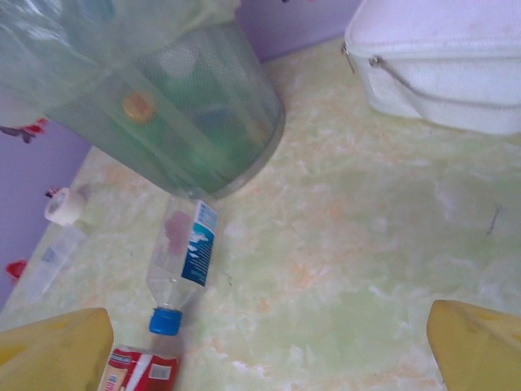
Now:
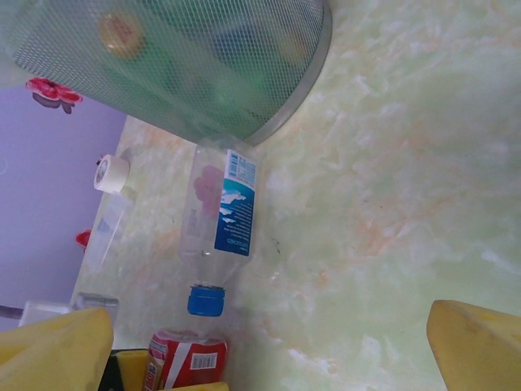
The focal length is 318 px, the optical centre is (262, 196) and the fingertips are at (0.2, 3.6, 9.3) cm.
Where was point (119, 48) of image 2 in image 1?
[136, 117]
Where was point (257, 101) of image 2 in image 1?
[225, 166]
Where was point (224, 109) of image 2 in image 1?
[199, 169]
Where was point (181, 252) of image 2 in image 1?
[148, 279]
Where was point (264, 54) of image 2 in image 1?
[235, 134]
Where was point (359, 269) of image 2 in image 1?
[291, 297]
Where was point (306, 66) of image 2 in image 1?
[264, 147]
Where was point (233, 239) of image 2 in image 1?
[196, 271]
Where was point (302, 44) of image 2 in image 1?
[263, 130]
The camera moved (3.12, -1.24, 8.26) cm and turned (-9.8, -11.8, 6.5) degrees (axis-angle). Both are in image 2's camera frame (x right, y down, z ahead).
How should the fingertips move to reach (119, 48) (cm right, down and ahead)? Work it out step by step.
Match in image 1: (136, 117)
Lens distortion: small
Corrected for the turn = (136, 117) rotated by (9.8, 11.8, -6.5) degrees = (191, 74)
Parallax in x = 191 - 119 = 72 px
Pixels from centre = 191 - 262 = -71 px
Depth = (focal length · move right - pixels from centre · move ahead) / parallax = (318 · 3.12 - (-71) · 8.26) / 72 = (992.16 - (-586.46)) / 72 = 1578.62 / 72 = 21.9 cm
Right of the camera ≈ -10.0 cm
Down from the camera ≈ -10.3 cm
From the fingertips = (right, down, depth) - fingertips = (-10.0, -10.3, 21.9) - (0.2, 3.6, 9.3) = (-10.2, -13.9, 12.6) cm
Would closing now pinch that exact spot? no
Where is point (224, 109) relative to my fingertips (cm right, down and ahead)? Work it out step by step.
Match in image 1: (199, 169)
Lens distortion: small
Corrected for the turn = (199, 169) rotated by (9.8, 11.8, -6.5) degrees = (259, 118)
Parallax in x = 259 - 224 = 35 px
Pixels from centre = 259 - 262 = -3 px
Depth = (focal length · move right - pixels from centre · move ahead) / parallax = (318 · 3.12 - (-3) · 8.26) / 35 = (992.16 - (-24.78)) / 35 = 1016.94 / 35 = 29.1 cm
Right of the camera = (x - centre x) · depth / focal length = (224 - 262) · 29.1 / 318 = -3.5 cm
Down from the camera = (y - centre y) · depth / focal length = (109 - 196) · 29.1 / 318 = -8.0 cm
From the fingertips = (right, down, depth) - fingertips = (-3.5, -8.0, 29.1) - (0.2, 3.6, 9.3) = (-3.7, -11.6, 19.8) cm
Would closing now pinch that exact spot? no
